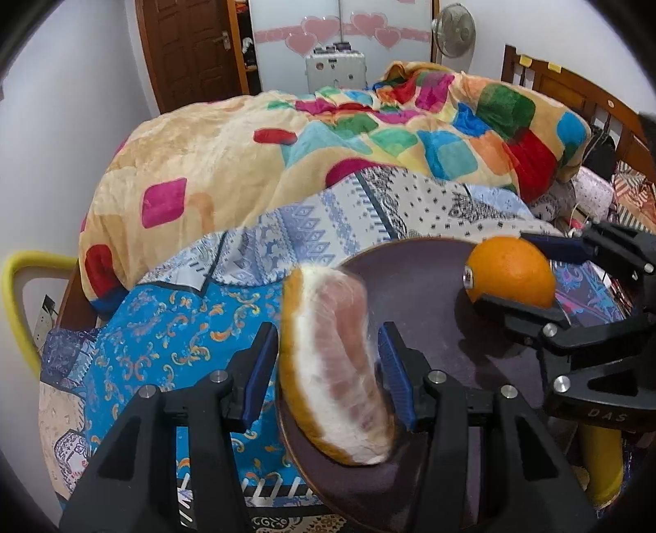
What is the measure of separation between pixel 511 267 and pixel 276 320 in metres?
0.146

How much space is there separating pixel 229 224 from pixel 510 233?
0.332 m

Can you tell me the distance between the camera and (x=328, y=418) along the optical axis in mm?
85

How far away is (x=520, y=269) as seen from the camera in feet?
0.350

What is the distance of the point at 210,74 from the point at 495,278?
2516mm

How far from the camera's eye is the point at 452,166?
38.7cm

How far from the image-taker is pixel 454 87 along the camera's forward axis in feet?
1.649

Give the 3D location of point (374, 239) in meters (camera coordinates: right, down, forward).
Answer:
(0.049, -0.027, 0.271)

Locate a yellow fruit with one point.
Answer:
(603,463)

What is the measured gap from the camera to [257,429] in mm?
118

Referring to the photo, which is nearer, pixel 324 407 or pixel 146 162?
pixel 324 407

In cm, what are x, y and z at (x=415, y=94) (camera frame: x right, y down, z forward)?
(28.8, -56.2, 66.0)

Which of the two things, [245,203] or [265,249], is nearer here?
[265,249]

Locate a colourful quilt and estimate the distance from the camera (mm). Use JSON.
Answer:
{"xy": [328, 135], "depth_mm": 369}

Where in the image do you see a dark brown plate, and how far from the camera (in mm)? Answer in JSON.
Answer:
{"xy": [431, 287], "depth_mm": 163}

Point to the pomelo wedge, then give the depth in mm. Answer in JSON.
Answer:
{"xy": [334, 369], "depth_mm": 95}

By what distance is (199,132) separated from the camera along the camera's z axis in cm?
46.0

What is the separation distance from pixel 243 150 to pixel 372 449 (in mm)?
423

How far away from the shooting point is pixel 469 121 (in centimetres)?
47.7

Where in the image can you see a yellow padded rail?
[8, 288]

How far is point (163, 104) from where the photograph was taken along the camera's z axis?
1632 mm

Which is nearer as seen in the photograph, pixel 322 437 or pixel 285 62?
pixel 322 437
